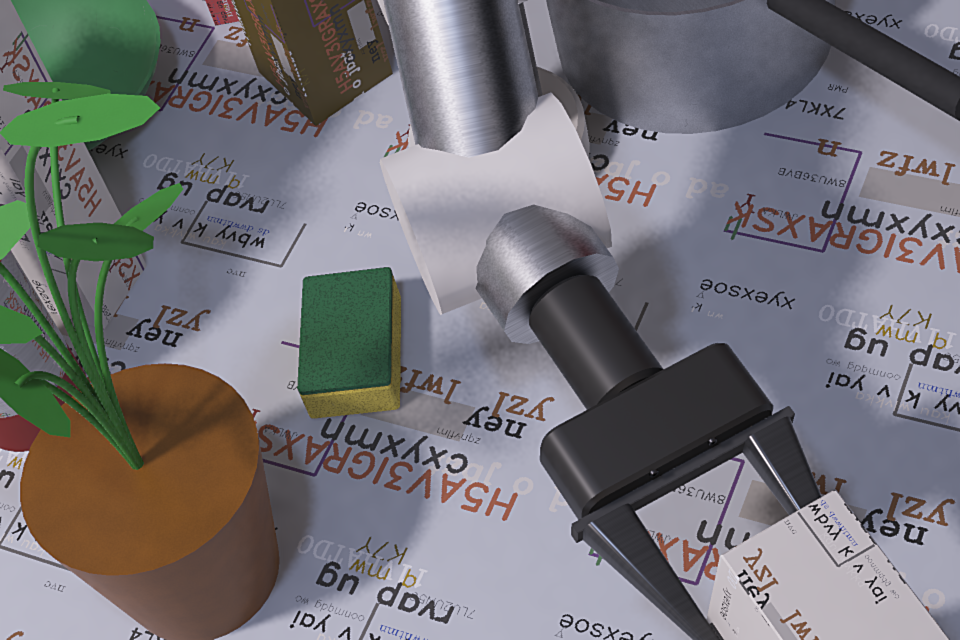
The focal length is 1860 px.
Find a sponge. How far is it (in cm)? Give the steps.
Pixel: (350, 343)
Opposite edges: (349, 271), (349, 414)
Size in the image = 414 - 271 = 143 px
Physical size: about 9.4 cm
Distance from the camera = focal length * physical size / size in the image = 1860 * 9.4 / 143 = 122.3 cm
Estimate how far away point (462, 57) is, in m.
0.966
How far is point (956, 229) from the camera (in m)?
1.170
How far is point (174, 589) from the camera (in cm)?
100.9
